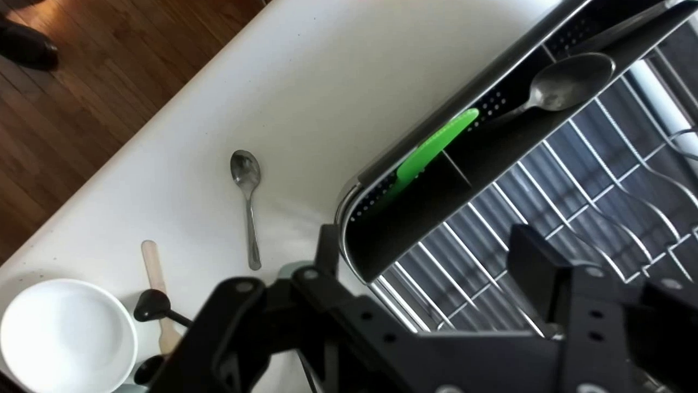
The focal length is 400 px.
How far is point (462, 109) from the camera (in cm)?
26.7
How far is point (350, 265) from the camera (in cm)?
28.6
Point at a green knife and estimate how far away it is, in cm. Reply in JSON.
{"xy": [437, 146], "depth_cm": 27.6}
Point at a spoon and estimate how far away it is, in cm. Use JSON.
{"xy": [570, 81], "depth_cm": 26.8}
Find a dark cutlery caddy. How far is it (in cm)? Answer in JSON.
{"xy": [403, 235], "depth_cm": 30.2}
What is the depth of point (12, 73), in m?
1.293
